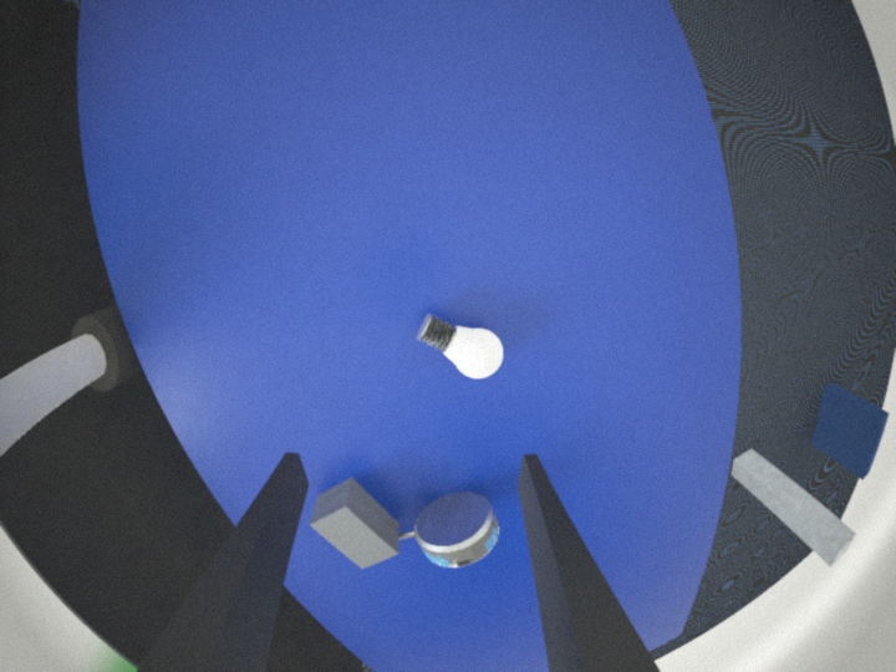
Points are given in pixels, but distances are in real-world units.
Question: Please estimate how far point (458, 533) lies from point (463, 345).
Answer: 184 mm

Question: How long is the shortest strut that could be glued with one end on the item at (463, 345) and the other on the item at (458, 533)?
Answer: 138 mm

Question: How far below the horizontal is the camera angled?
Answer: 73°

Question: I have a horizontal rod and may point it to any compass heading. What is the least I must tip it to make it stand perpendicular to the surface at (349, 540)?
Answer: 90°

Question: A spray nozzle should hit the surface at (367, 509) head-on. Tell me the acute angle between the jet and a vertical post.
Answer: 90°

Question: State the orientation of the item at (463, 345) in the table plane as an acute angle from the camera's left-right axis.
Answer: 28°

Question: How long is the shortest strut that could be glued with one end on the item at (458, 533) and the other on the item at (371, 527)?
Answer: 26 mm

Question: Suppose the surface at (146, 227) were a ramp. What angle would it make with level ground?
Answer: 0°

